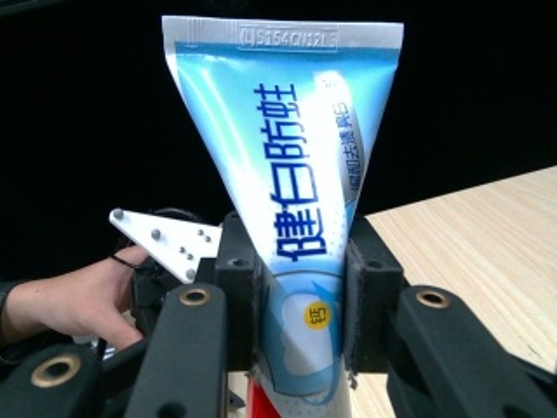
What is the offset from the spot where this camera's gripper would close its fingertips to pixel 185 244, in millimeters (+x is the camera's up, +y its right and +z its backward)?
(-18, -66, -143)

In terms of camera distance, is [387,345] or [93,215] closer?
[387,345]

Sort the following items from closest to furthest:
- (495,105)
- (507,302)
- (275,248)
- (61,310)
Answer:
(275,248) < (61,310) < (507,302) < (495,105)

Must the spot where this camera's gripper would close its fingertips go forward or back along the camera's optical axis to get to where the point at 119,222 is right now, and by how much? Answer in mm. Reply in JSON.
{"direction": "forward", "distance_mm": 127}

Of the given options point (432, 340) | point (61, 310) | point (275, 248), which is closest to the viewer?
point (432, 340)

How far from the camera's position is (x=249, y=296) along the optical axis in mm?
75

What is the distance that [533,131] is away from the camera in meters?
1.073

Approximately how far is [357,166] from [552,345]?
0.299 metres

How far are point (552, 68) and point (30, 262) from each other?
56.56 inches

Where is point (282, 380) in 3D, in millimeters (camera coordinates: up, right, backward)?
(-37, 1, -82)

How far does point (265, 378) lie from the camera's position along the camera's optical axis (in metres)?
0.084

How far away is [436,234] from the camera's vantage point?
42.5 centimetres

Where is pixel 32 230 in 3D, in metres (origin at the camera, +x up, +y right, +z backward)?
(-0.056, -0.628, -0.923)

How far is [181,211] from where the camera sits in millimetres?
286

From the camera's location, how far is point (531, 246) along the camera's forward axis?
0.386m

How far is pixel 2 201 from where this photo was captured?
0.869 meters

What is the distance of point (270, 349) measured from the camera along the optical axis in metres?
0.081

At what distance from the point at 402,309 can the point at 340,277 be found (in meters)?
0.016

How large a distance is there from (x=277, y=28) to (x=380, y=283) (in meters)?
0.062

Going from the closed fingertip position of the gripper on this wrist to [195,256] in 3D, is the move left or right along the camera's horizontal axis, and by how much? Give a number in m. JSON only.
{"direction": "left", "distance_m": 0.058}

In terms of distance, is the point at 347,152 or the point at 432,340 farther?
the point at 347,152

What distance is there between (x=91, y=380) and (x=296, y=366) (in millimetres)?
43

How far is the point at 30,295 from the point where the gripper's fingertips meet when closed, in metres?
0.288

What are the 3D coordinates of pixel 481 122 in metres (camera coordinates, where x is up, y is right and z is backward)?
(0.226, 0.529, -1.019)

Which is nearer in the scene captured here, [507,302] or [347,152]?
[347,152]

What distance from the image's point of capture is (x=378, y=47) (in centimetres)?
9.2

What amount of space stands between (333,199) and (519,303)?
32.1 cm
